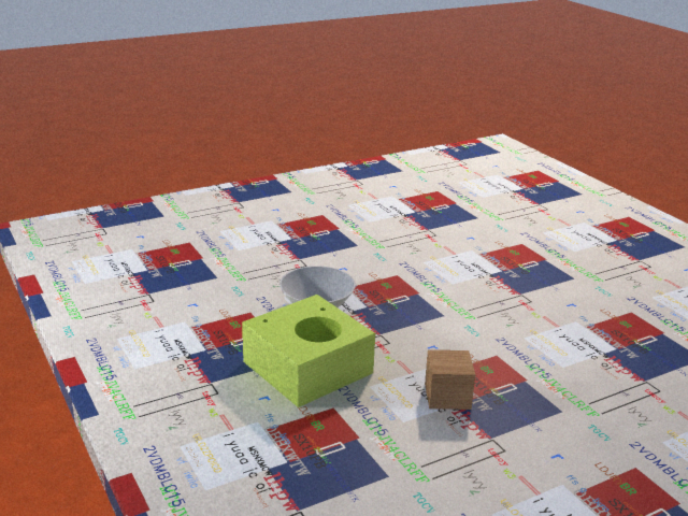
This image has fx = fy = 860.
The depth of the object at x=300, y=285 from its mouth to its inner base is 31 millimetres.
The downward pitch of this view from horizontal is 28 degrees.
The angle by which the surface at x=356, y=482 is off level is 0 degrees.
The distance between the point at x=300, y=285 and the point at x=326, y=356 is 189 millimetres.
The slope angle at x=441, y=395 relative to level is 90 degrees.
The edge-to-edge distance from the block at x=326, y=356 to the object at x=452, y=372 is 53 millimetres.
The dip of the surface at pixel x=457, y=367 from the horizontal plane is 0 degrees.
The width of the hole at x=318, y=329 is 47 millimetres.
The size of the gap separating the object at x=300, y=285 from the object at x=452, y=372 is 135 millimetres.
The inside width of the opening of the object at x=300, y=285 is 81 millimetres.
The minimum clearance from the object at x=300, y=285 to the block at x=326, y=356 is 6 millimetres.
